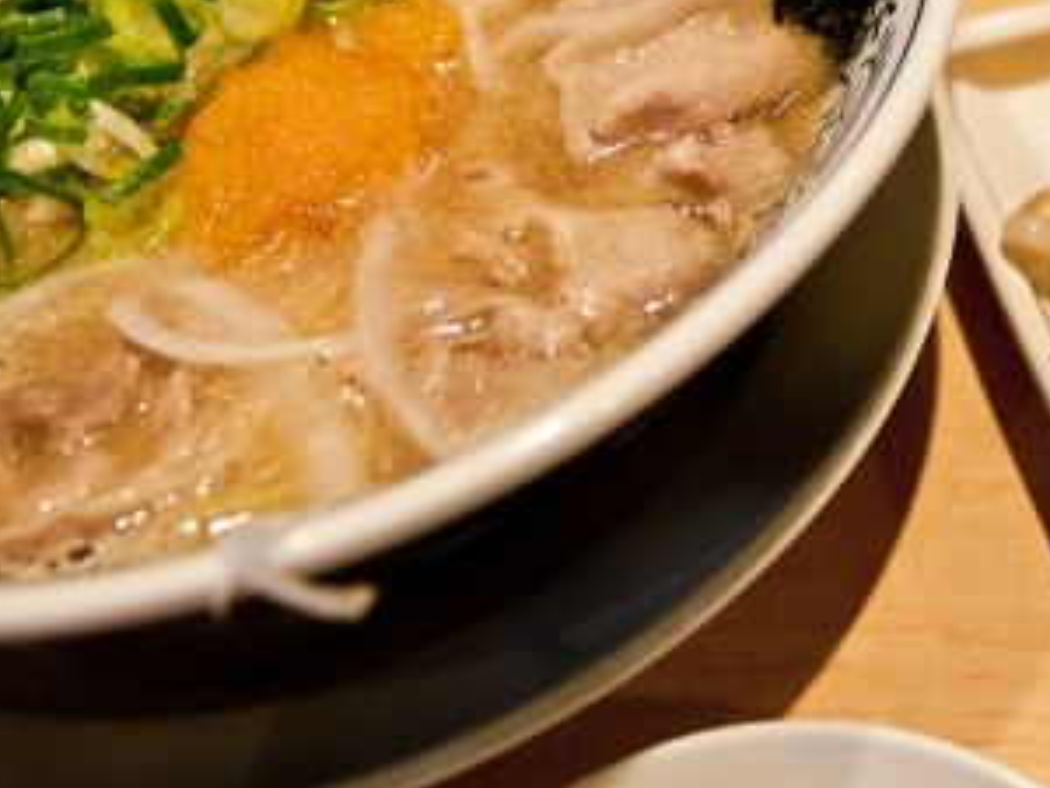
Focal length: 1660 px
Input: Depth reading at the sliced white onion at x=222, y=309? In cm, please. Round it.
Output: 22cm, roughly.
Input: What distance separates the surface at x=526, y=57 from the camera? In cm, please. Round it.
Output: That's 25cm.
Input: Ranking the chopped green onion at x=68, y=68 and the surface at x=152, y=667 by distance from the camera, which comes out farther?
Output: The chopped green onion at x=68, y=68 is further.
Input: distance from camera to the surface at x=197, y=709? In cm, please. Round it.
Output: 19cm.
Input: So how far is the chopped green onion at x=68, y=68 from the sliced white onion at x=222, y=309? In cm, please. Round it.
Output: Somewhere around 5cm.
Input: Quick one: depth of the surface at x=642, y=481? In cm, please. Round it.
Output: That's 20cm.
